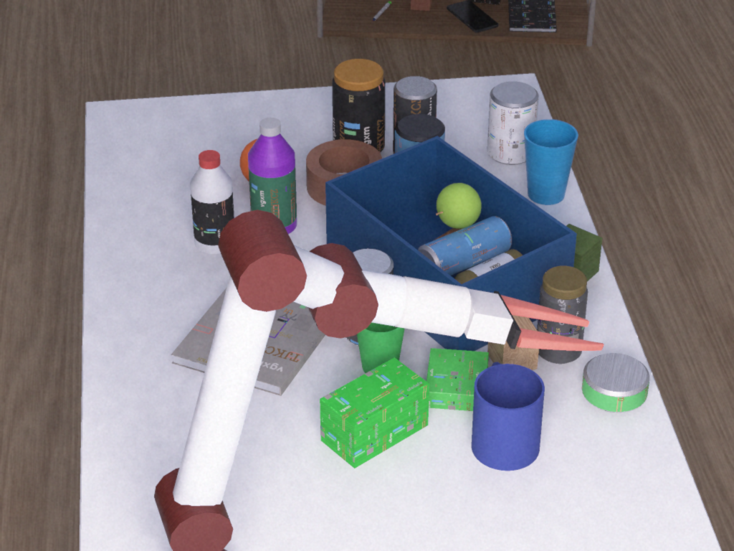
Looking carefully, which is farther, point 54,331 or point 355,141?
point 54,331

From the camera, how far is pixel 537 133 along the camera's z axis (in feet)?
8.332

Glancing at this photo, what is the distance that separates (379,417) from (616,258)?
160.3 centimetres

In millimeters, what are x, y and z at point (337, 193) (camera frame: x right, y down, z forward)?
(-40, -114, 2366)

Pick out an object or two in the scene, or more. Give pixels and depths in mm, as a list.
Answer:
- box (454, 377): 2193 mm
- can (469, 245): 2325 mm

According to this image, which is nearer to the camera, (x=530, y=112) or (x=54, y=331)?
(x=530, y=112)

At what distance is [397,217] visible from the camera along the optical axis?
2505mm

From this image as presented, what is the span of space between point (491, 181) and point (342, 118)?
31.3cm

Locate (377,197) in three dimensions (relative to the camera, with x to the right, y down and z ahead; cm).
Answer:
(1.5, -11.2, 245.7)

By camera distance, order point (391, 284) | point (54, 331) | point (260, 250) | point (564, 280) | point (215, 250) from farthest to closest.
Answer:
point (54, 331)
point (215, 250)
point (564, 280)
point (391, 284)
point (260, 250)

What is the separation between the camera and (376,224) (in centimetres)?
231.0

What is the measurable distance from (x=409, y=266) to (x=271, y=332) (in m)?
0.205

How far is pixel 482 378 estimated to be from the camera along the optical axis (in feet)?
6.874

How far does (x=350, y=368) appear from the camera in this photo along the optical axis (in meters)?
2.250

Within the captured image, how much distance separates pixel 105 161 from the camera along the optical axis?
2640mm

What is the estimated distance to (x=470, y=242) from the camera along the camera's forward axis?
2.328 m

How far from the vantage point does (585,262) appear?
2367 millimetres

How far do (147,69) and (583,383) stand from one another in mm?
2267
